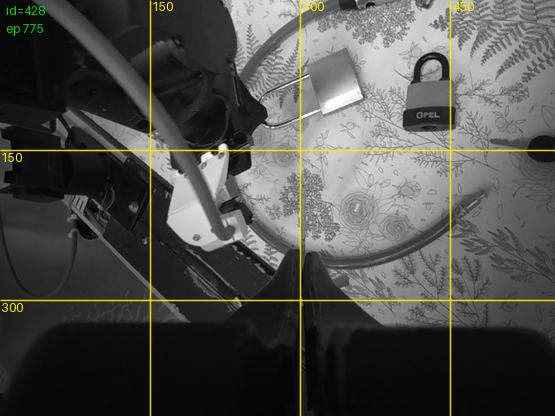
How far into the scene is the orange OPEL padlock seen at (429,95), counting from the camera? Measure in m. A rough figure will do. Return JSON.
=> {"result_m": 0.34}
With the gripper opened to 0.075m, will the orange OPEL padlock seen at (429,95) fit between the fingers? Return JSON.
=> {"result": true}
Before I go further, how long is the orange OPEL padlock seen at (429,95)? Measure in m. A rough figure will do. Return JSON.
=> {"result_m": 0.08}
